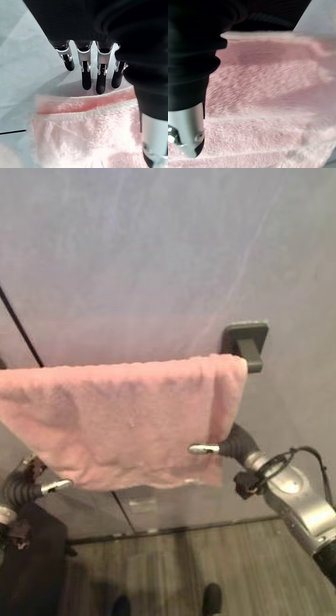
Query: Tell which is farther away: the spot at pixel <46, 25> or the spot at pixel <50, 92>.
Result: the spot at pixel <50, 92>
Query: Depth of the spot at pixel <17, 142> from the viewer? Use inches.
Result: 10.7 inches
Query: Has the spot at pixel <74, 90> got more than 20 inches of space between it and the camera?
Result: no
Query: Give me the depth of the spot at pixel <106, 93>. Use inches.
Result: 6.3 inches
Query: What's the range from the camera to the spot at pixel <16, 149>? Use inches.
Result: 10.8 inches
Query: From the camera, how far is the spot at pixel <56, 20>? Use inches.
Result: 2.8 inches
